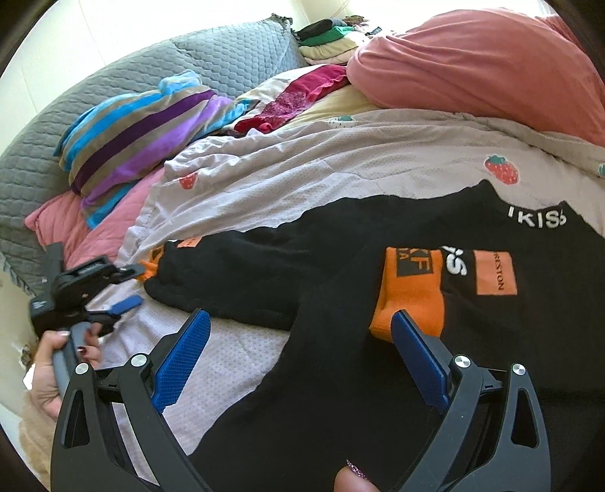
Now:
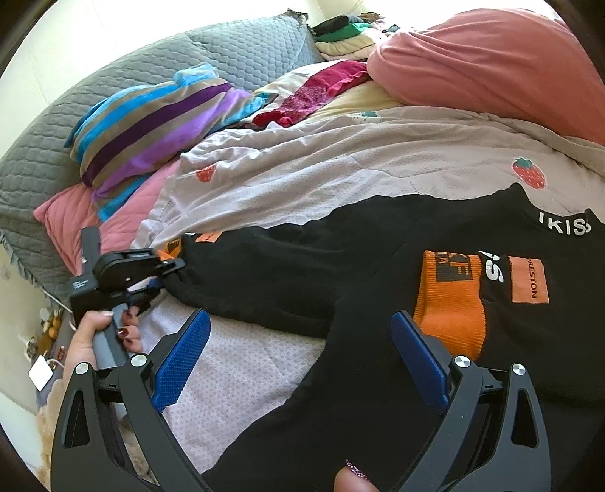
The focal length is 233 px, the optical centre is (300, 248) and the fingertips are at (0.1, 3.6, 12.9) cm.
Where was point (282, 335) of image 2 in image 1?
[255, 328]
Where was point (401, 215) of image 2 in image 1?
[367, 215]
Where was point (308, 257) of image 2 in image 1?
[279, 258]
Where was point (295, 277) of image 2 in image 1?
[266, 275]
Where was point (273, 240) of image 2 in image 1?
[249, 243]
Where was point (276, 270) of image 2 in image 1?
[250, 270]
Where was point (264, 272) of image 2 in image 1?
[239, 273]
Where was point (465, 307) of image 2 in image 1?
[425, 300]
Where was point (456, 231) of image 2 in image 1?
[422, 229]
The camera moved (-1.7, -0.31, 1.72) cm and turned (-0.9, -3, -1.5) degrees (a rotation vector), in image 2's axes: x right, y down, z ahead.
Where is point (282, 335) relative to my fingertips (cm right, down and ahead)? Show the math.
Match in image 1: (255, 328)
Lens distortion: too large to triangulate
Depth by eye: about 18.1 cm
Right of the camera: about -1.5 cm
Down from the camera: about 7.1 cm
From the fingertips = (right, down, depth) - fingertips = (-1.5, 7.1, 18.1) - (0.1, 3.6, 12.9) = (-1.6, 3.5, 5.2) cm
Between the fingers? no
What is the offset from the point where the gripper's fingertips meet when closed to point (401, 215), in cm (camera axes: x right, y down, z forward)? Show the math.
Match in image 1: (367, 215)
Lens distortion: too large to triangulate
Depth by eye: about 21.0 cm
Right of the camera: about 9.9 cm
Down from the camera: about -3.2 cm
From the fingertips = (right, down, depth) - fingertips = (9.9, -3.2, 21.0) - (0.1, 3.6, 12.9) = (9.8, -6.8, 8.1) cm
Between the fingers? no
